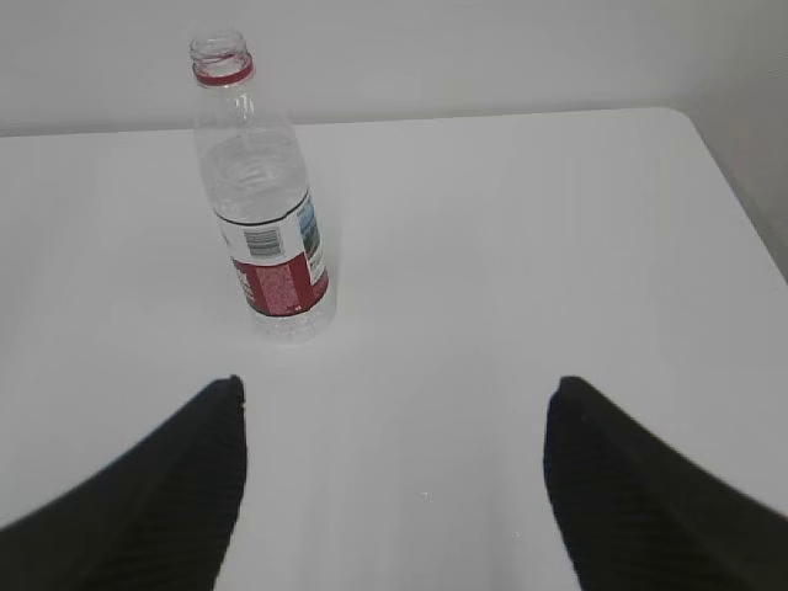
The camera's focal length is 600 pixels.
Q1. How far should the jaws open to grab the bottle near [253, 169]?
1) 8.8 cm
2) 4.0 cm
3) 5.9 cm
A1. 3

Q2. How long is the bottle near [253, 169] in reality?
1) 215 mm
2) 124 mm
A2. 1

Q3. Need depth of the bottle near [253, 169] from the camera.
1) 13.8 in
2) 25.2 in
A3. 1

